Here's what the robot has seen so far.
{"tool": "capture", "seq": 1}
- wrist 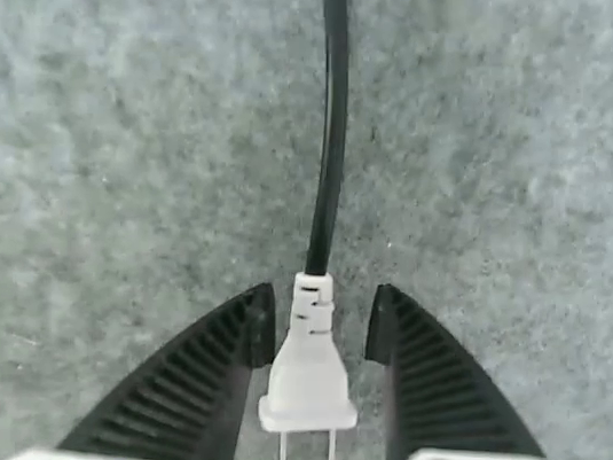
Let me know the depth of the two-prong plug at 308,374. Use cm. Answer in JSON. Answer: {"estimate_cm": 12.8}
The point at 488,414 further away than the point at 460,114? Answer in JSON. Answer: {"estimate": false}
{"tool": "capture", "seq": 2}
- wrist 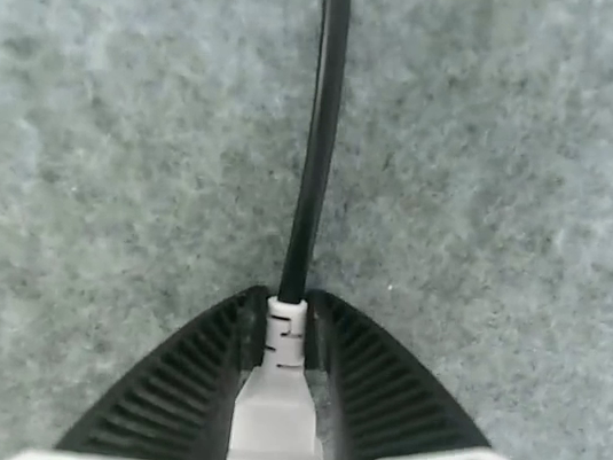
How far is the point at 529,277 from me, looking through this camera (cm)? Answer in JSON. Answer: {"estimate_cm": 12.7}
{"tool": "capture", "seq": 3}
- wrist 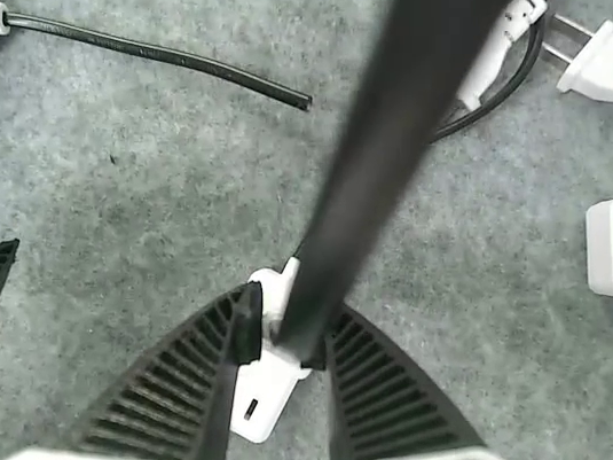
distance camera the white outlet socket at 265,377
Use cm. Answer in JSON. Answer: {"estimate_cm": 16.8}
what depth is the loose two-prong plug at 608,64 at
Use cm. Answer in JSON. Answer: {"estimate_cm": 16.8}
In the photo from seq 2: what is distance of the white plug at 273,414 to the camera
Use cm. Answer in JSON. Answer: {"estimate_cm": 12.1}
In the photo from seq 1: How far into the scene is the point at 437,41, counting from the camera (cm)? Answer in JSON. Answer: {"estimate_cm": 13.0}
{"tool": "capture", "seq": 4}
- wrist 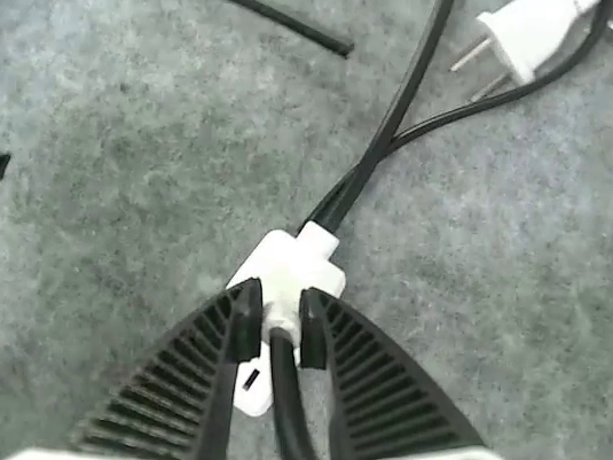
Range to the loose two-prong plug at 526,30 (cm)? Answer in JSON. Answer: {"estimate_cm": 15.3}
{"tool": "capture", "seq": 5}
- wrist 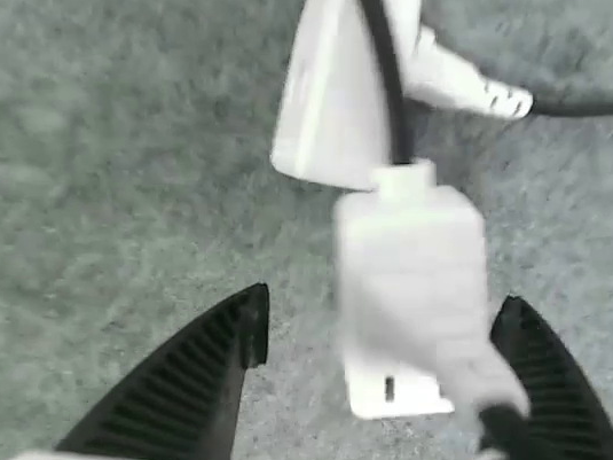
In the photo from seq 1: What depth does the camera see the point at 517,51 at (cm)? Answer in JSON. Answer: {"estimate_cm": 13.3}
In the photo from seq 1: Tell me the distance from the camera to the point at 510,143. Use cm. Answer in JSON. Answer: {"estimate_cm": 13.8}
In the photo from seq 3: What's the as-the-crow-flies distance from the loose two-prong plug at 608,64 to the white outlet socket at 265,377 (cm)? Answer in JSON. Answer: {"estimate_cm": 15.3}
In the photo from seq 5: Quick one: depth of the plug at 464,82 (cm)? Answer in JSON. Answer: {"estimate_cm": 12.2}
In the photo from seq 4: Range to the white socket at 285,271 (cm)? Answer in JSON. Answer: {"estimate_cm": 15.1}
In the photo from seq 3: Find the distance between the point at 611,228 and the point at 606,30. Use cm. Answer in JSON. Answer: {"estimate_cm": 6.9}
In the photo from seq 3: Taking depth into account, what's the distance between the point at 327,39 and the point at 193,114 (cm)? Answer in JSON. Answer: {"estimate_cm": 5.6}
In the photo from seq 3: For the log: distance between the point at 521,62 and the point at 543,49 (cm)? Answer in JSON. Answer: {"estimate_cm": 0.9}
